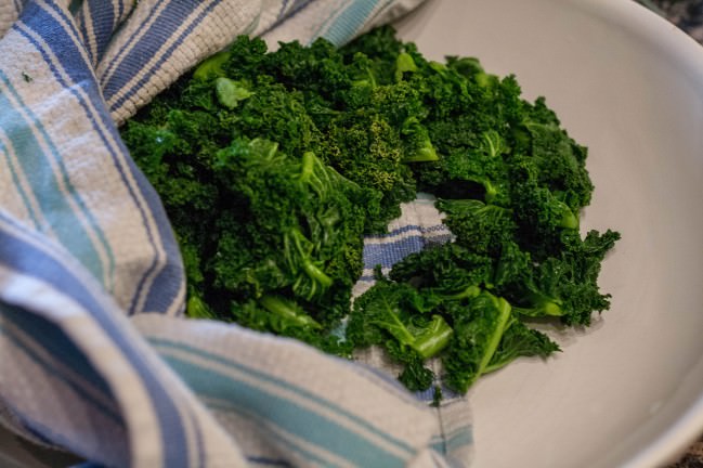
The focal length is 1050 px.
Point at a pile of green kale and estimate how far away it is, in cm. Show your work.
Location: (348, 179)
Endpoints: (127, 127), (599, 270)
Apparent span = √((599 − 127)² + (270 − 127)²) = 493 px
Physical span ≈ 22.0 cm
Distance = focal length × physical span ÷ apparent span = 1050 × 22.0 ÷ 493 = 46.9 cm
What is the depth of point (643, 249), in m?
0.51
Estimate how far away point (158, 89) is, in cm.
47.9
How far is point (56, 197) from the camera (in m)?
0.42
